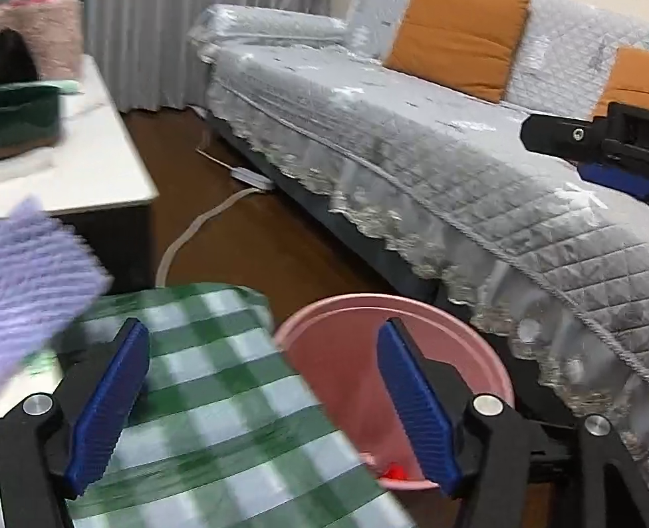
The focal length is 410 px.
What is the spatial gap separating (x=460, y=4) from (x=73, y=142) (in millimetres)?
1321

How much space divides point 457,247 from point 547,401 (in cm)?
32.1

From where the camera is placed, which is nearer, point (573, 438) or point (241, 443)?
point (573, 438)

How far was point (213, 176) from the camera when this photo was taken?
1.361 meters

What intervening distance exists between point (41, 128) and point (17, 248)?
192 mm

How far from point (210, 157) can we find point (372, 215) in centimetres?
87.7

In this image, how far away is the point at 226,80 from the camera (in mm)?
1404

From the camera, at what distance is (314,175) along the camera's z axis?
102.5cm

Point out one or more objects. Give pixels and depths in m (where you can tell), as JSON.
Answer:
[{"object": "green bowl", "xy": [9, 121], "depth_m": 0.306}, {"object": "bin", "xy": [332, 337], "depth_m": 0.478}, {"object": "purple foam net", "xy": [12, 291]}, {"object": "white side table", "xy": [32, 178], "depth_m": 0.304}]

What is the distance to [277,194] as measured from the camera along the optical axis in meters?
1.306

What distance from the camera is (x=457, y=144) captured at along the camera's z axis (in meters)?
0.663

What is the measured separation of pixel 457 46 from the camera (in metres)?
1.176

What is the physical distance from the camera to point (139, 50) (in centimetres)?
172.9

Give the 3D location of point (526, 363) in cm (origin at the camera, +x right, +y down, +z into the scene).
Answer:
(34.6, 17.3, 62.2)

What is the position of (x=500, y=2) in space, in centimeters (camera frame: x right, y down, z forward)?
(61.9, -82.5, 106.0)

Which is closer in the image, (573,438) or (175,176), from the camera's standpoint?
(573,438)

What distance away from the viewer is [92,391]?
0.254ft

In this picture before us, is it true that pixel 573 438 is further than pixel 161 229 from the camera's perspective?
No
